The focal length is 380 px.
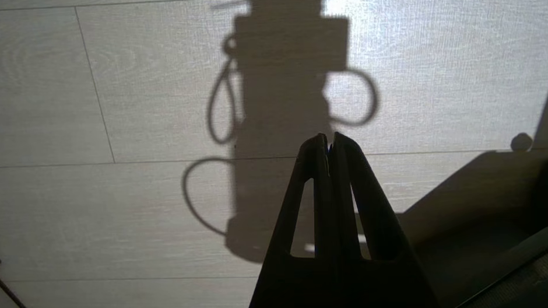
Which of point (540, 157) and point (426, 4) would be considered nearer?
point (426, 4)

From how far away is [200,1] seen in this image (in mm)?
433

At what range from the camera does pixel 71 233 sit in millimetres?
574

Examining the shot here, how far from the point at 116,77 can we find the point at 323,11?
258 millimetres

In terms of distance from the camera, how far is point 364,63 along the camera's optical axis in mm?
443

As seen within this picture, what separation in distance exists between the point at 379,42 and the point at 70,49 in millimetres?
363

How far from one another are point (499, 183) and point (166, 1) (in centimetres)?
46.8

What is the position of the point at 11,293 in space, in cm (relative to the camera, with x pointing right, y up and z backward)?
(-42.8, -23.0, -64.2)

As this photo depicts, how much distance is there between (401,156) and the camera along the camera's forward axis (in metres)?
0.48

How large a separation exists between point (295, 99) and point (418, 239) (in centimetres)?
26.4

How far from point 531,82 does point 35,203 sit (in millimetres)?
674

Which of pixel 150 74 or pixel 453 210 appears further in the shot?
pixel 453 210

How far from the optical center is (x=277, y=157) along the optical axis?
49.6 cm

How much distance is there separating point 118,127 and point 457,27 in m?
0.42

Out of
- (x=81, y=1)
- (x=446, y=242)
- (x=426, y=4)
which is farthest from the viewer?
(x=446, y=242)

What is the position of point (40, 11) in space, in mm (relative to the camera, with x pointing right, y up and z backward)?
(-266, 163, -453)

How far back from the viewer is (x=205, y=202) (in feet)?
1.74

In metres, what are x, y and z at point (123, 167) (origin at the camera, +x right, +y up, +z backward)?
(-0.200, -0.018, -0.521)

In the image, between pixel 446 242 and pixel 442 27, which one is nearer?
pixel 442 27

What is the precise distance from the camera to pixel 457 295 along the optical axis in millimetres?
346

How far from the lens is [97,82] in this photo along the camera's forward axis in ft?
1.57

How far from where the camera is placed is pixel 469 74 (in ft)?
1.43

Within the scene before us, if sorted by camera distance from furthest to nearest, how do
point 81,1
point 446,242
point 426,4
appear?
point 446,242, point 81,1, point 426,4
